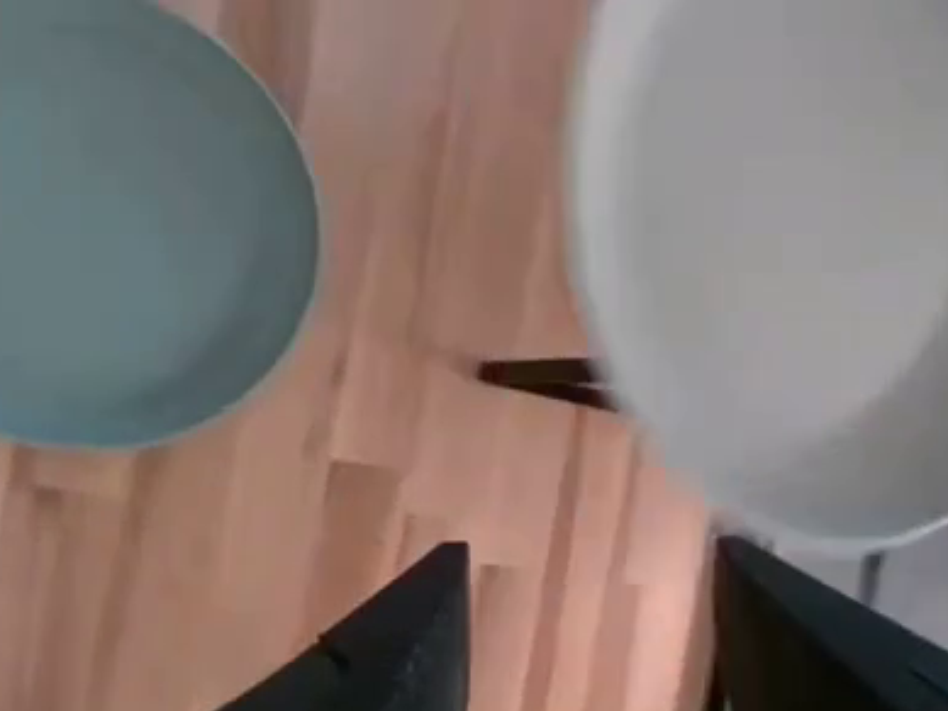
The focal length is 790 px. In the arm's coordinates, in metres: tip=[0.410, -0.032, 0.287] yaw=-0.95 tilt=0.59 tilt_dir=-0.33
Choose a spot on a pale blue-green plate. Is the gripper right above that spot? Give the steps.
Pale blue-green plate: at (52, 186)
Going straight down, the gripper lands at: (244, 457)
Offset right in the picture ≈ -0.077 m
Offset up in the picture ≈ 0.114 m
Picture right, in the arm's axes = (cos(yaw), sin(yaw)) = (cos(-0.95), sin(-0.95)) = (0.582, -0.813)
Picture up, in the arm's axes = (-sin(yaw), cos(yaw)) = (0.813, 0.582)
Move = offset right × picture right + offset up × picture up = -0.077 × (0.582, -0.813) + 0.114 × (0.813, 0.582) = (0.048, 0.129) m
New position = tip + move = (0.410, -0.032) + (0.048, 0.129) = (0.458, 0.097) m
Length of the move = √(0.048² + 0.129²) = 0.138 m
Lined up (within 0.02 m)? 0.138 ≥ 0.02, so no
